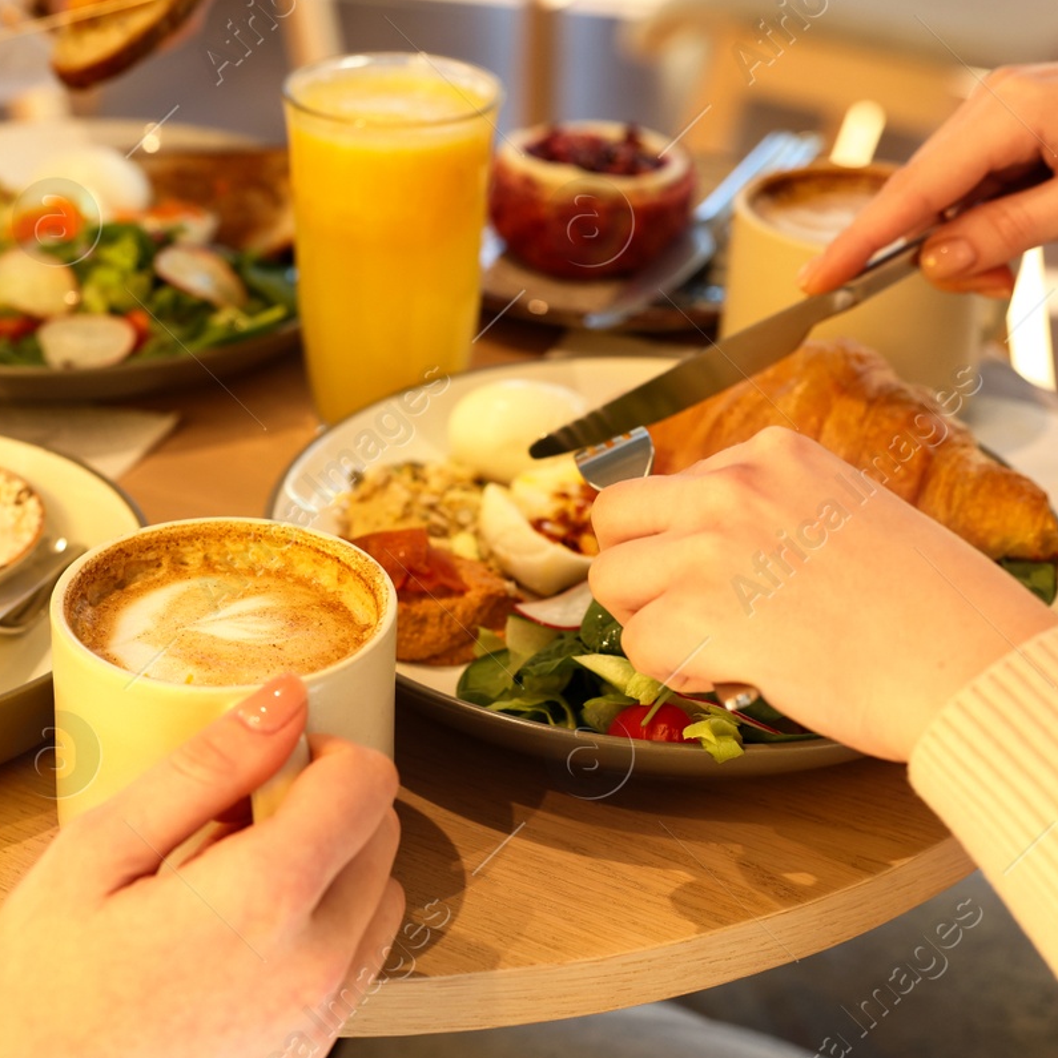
the depth at the croissant in inches? A rough figure will do.
Roughly 28 in.
the depth at the surface at x=354, y=445 in inches? A rough figure will do.
Roughly 31 in.
the depth at the yellow coffee mug seen at x=180, y=709 in inches? A rough figure will do.
Roughly 23 in.
the depth at the silver knife seen at x=760, y=336 in inches? A rough figure will do.
Roughly 29 in.
